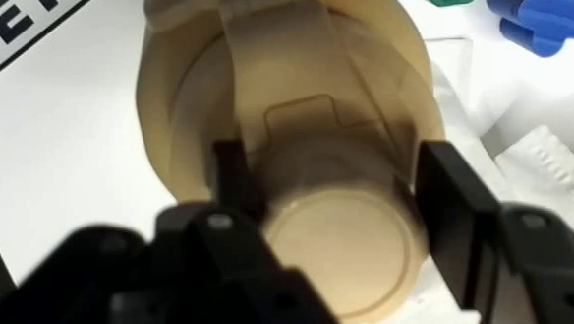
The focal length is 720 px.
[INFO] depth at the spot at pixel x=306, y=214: 16 cm
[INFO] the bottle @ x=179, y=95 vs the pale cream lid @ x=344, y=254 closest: the pale cream lid
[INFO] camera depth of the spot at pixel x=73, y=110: 41 cm
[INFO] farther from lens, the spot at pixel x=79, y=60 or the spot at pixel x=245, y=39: the spot at pixel x=79, y=60
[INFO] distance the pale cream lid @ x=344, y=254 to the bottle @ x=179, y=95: 7 cm
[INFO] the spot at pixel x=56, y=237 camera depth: 44 cm
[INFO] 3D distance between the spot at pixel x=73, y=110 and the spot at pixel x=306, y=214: 29 cm
